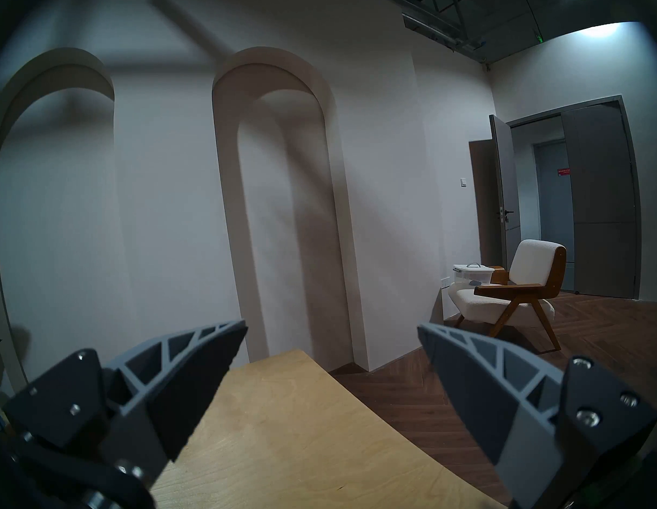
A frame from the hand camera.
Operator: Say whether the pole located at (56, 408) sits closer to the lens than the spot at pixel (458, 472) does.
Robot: not in the image
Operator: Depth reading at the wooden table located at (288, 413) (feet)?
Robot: 1.4
